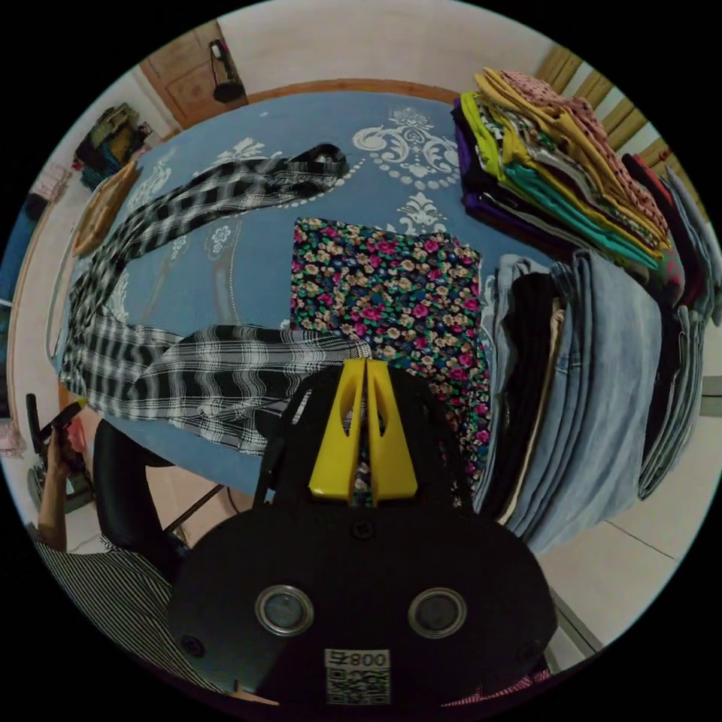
What is the distance between the camera and the spot at pixel <450, 348>, in mm? Leave out the unit.
287
depth from camera for the spot at pixel <263, 222>
Report lengths in mm. Leave out the unit.
343
Check whether the distance from the camera to the spot at pixel <387, 316> is below 700 mm. Return a boolean.
True
